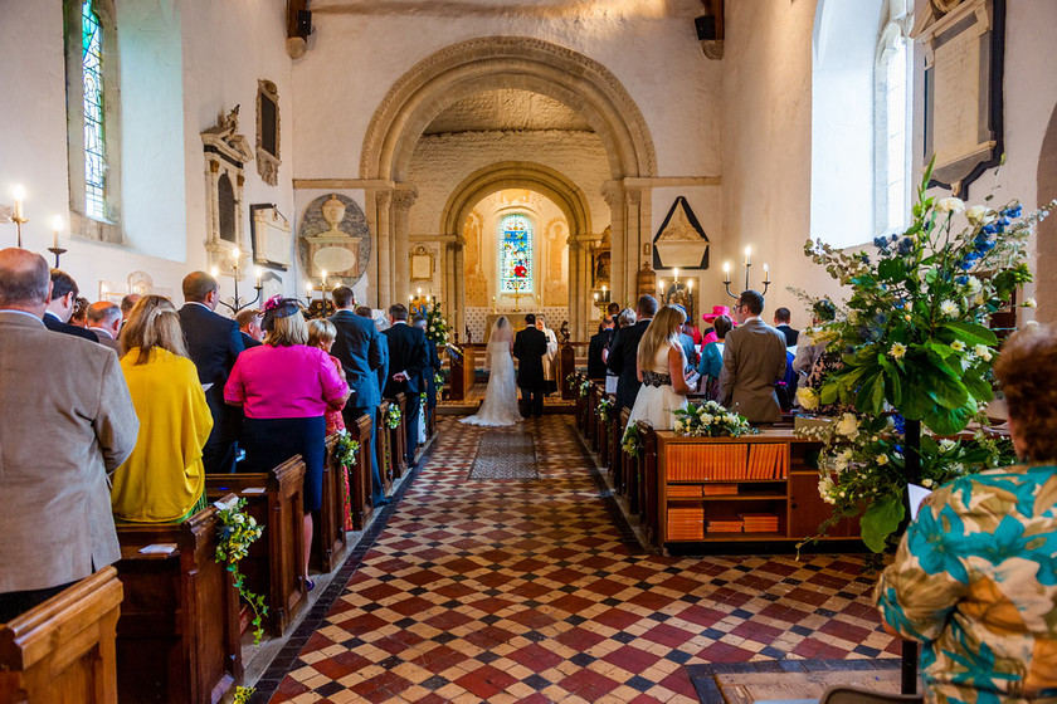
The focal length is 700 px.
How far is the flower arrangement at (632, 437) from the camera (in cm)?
556.6
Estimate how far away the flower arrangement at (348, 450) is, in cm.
471.5
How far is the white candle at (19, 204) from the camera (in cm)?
425.0
